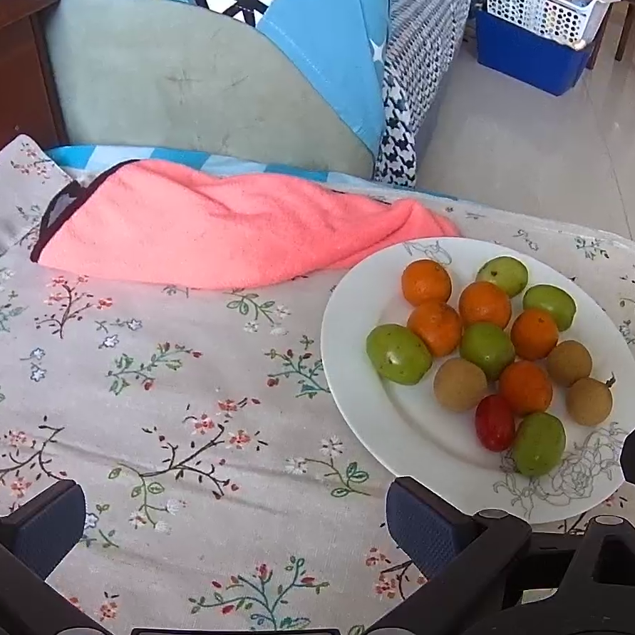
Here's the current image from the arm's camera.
For the quickest grab of the blue bin at <512, 50>, should the gripper parked at the left or right edge of the picture be used? right
From the camera's own point of view, is the pink towel at <159, 220> toward its left or right? left
If the picture stays fixed, which way must the frame move to put the pink towel at <159, 220> in the centre, right or left? left
